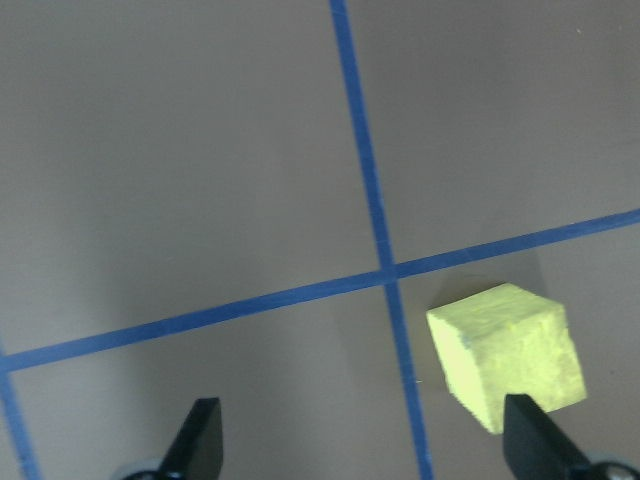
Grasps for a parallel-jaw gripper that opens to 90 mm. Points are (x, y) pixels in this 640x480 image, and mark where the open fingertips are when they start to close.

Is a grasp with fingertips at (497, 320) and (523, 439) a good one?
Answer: No

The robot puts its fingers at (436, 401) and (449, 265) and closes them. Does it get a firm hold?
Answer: No

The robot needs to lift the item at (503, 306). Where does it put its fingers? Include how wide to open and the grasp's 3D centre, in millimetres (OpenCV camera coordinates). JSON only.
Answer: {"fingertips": [[474, 291], [512, 410]], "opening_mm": 82, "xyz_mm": [103, 70, 283]}

